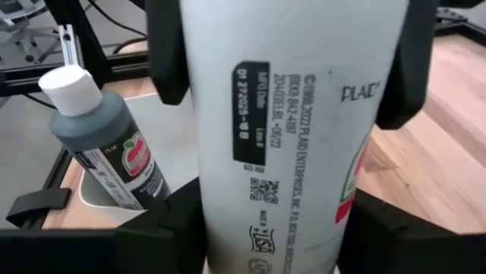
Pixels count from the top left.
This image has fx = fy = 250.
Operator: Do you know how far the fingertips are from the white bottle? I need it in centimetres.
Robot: 7.3 centimeters
